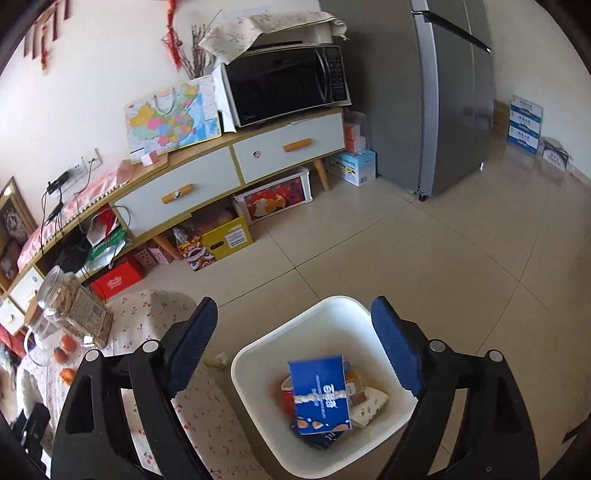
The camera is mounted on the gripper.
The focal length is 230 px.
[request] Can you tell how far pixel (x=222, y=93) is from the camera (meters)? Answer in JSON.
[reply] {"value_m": 0.621}
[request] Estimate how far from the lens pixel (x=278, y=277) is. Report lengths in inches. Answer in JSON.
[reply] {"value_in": 29.5}
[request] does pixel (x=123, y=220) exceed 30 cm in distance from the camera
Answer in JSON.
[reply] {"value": true}
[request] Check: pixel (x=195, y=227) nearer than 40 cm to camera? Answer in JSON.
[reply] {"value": false}
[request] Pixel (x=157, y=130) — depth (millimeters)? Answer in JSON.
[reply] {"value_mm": 726}
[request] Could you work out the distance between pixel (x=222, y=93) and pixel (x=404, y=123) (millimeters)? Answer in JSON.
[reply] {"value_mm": 708}
